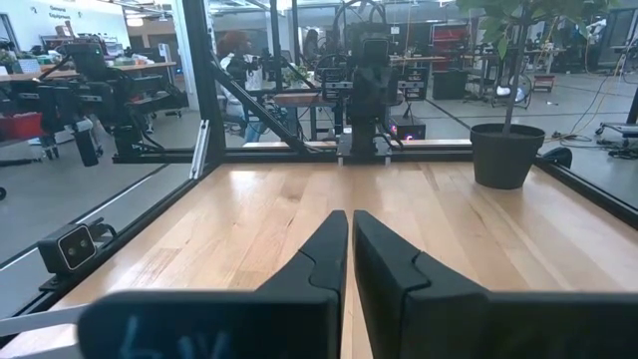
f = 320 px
the depth at the point at [70, 29]? No need to be exact.
Answer:
3.8 m.
The point at [39, 18] is how far from the camera? No need to be exact.
Answer:
3.6 m.
Estimate the distance between the camera and the point at [576, 67]. No need to be exact.
Answer:
4.1 m.
Need the farther of the point at [238, 171] and the point at [454, 120] from the camera.
Answer:
The point at [454, 120].
How far away does the point at [532, 73] sit from the point where this was shot? No need to be exact.
Answer:
4.2 m.
how far the point at [39, 18] from the point at [238, 171]
No need to be exact.
Answer:
4.4 m.
How far away from the viewer does the point at [42, 178] sit? No need to be exact.
Answer:
2.9 m.
